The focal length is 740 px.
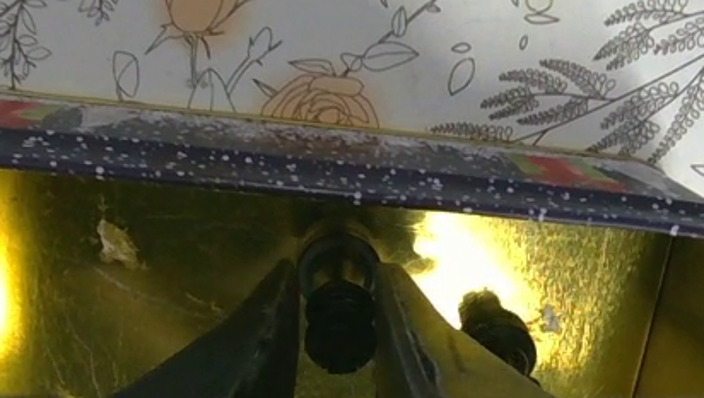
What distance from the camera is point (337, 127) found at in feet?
0.550

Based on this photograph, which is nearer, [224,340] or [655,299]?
[224,340]

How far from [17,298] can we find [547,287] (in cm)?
12.5

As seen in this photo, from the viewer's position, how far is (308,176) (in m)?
0.119

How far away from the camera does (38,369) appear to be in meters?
0.177

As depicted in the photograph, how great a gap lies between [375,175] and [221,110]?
0.188 ft

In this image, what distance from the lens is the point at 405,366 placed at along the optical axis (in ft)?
0.304

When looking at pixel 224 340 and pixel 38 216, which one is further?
pixel 38 216

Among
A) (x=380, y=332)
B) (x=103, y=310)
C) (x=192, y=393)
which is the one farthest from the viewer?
(x=103, y=310)

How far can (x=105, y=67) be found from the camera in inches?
6.38

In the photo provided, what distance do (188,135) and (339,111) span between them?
4.4cm

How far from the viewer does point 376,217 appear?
0.171m

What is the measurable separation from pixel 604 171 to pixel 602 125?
0.91 inches

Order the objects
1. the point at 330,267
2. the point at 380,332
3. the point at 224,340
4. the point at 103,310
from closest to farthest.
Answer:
the point at 224,340 < the point at 380,332 < the point at 330,267 < the point at 103,310

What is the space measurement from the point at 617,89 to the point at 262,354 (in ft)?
0.369

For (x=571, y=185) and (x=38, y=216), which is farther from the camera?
(x=38, y=216)

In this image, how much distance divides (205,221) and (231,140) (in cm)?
4.1

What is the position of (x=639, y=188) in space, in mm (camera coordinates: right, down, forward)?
(53, -2, 137)

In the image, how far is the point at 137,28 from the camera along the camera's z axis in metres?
0.160

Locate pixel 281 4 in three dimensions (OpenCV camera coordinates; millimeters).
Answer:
(-15, -42, 160)

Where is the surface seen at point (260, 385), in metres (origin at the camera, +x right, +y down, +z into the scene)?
(-0.011, 0.022, 0.089)

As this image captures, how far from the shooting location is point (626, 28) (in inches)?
6.49

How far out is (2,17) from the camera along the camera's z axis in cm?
15.8
